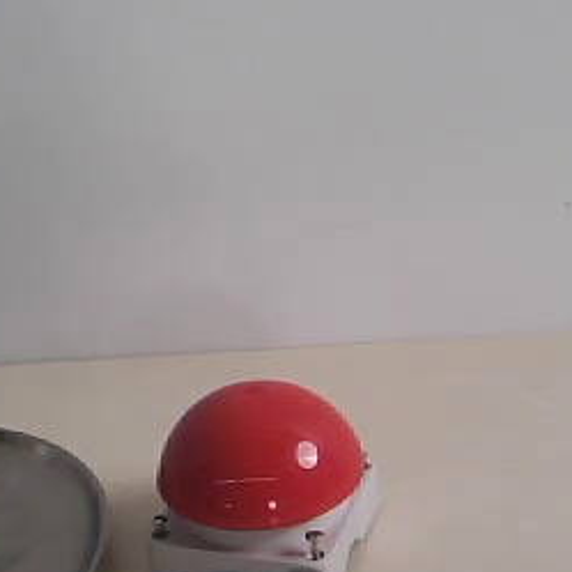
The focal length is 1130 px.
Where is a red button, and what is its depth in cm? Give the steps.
Location: (258, 455)
Edges: (161, 455), (364, 455)
Span in pixels = 364 − 161 = 203 px
Physical span ≈ 8.7 cm
Distance from the camera = focal length × physical span / span in pixels = 1130 × 8.7 / 203 = 48.4 cm
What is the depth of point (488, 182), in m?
0.652
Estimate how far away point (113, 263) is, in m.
0.702
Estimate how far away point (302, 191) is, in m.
0.666
